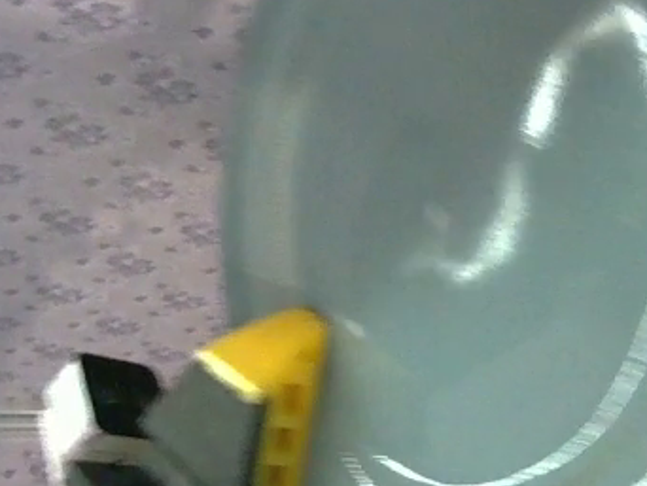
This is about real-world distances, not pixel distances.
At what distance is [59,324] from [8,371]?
119 millimetres

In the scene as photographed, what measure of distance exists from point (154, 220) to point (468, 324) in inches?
22.32

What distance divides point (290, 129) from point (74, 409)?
5.23 inches

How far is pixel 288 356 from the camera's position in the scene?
232mm

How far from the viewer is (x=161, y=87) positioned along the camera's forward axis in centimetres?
59.9

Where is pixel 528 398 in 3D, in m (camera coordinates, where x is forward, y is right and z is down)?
(0.167, 0.047, 0.035)

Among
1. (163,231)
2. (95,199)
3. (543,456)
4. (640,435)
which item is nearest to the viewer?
(640,435)

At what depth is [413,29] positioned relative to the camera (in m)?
0.208

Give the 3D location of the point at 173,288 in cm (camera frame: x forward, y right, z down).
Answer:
(80.6, -16.3, 5.0)

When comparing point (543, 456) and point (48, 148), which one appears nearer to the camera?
point (543, 456)

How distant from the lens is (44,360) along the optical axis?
0.877m

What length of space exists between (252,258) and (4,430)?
80.2 centimetres

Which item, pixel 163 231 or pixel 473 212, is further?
pixel 163 231

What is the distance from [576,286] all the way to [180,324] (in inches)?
29.27

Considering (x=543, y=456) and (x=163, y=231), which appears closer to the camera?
(x=543, y=456)

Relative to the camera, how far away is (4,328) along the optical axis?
81.8 cm

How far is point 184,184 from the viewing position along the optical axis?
2.252ft

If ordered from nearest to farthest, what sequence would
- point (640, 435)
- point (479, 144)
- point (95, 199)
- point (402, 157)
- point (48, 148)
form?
point (640, 435)
point (479, 144)
point (402, 157)
point (48, 148)
point (95, 199)

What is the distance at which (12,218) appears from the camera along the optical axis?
68.6 cm

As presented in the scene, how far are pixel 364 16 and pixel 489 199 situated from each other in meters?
0.076

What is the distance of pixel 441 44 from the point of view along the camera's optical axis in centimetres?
19.9

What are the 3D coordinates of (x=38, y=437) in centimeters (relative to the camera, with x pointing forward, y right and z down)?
(94.7, -36.4, 25.0)

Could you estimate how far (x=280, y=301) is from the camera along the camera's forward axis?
259 millimetres
